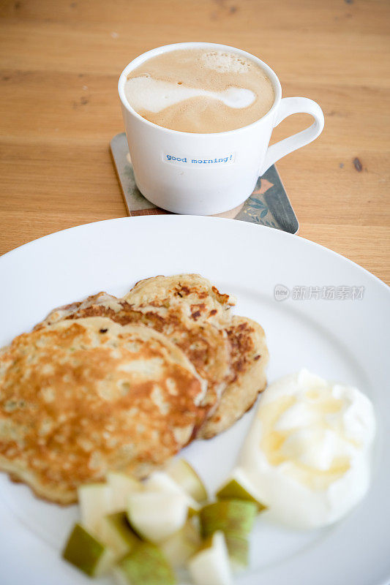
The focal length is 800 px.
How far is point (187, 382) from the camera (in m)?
0.372
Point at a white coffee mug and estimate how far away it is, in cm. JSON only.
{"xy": [210, 153], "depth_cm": 42.7}
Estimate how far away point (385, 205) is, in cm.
50.3
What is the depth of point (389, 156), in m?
0.538
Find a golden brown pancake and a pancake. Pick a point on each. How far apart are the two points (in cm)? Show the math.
Golden brown pancake: at (200, 349), depth: about 39.0 cm
Pancake: at (170, 325), depth: about 39.9 cm
Difference across the image: about 1.9 cm
Depth difference = 39.9 - 39.0 = 0.9 cm
Distance = sqrt(difference across the image^2 + depth difference^2) = sqrt(1.9^2 + 0.9^2) = 2.1 cm
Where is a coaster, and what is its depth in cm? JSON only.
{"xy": [250, 211], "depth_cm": 48.2}
